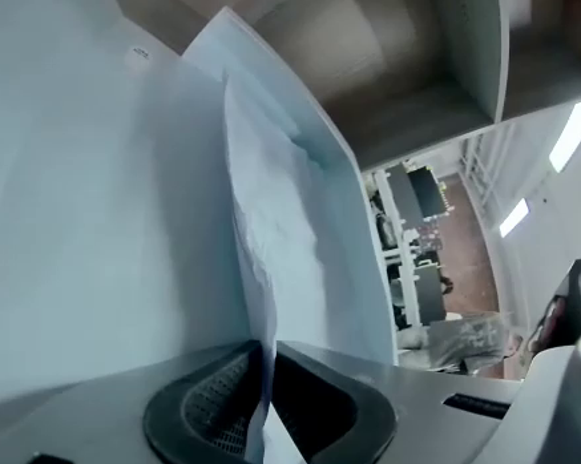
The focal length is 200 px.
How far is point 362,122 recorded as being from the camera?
0.33 meters

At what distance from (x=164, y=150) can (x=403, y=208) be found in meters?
2.42

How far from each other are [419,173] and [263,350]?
260.5cm

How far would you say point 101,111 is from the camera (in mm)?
62

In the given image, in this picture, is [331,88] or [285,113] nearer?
[285,113]

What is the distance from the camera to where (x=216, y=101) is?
0.451 ft

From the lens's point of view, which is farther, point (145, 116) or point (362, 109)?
point (362, 109)

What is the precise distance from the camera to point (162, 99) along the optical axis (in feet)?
0.30

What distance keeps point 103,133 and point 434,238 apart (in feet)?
8.59

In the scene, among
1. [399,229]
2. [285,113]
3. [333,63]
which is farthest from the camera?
[399,229]

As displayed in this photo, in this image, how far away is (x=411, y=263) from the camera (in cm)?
196.0

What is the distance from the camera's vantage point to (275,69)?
0.14m

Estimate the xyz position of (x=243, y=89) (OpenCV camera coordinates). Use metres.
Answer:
(-0.035, -0.120, 0.148)

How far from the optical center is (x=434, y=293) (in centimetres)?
180.7

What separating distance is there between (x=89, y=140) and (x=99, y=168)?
14 millimetres

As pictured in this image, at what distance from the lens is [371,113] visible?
1.072 feet

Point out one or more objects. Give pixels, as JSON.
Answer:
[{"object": "folder leaf", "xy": [283, 217]}, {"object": "sheet", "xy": [266, 237]}]

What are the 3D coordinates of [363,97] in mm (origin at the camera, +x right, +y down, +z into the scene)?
(132, -232, 315)
